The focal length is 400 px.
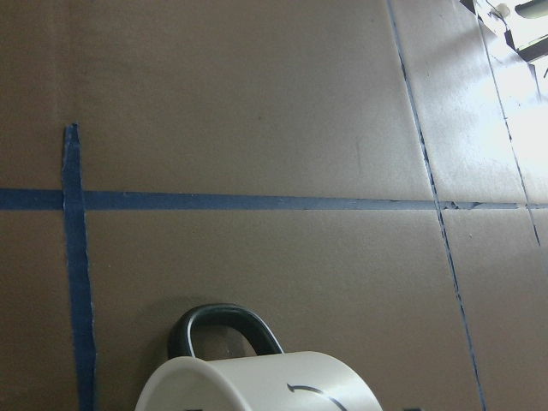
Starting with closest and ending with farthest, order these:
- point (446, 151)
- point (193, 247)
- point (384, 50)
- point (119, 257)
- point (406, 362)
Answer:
point (119, 257), point (193, 247), point (406, 362), point (384, 50), point (446, 151)

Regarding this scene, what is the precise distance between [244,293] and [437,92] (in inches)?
17.38

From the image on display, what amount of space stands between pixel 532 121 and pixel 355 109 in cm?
74.9

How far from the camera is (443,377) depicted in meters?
0.387

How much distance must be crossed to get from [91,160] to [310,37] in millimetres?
246

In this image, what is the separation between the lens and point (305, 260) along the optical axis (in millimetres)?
293

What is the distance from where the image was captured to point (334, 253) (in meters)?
0.318

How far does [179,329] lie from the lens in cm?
19.5

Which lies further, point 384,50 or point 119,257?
point 384,50

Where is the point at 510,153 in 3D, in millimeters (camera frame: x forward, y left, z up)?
(734, -436, 100)

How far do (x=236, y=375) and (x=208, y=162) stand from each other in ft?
0.455

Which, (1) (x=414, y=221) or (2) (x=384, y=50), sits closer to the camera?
(1) (x=414, y=221)

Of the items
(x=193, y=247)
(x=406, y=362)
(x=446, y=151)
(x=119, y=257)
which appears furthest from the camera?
(x=446, y=151)

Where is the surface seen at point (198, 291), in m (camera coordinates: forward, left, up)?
(0.227, 0.043, -0.048)

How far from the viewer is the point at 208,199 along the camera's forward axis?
0.807ft

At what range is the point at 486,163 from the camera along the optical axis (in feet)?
2.051

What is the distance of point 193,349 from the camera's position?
21.7cm

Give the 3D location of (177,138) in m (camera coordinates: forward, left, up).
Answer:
(0.241, 0.059, 0.042)

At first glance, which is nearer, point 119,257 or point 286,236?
point 119,257

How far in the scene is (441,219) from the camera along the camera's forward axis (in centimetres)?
46.5

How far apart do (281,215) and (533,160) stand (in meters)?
0.781

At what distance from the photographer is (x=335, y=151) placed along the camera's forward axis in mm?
350

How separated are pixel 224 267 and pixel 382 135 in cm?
25.0
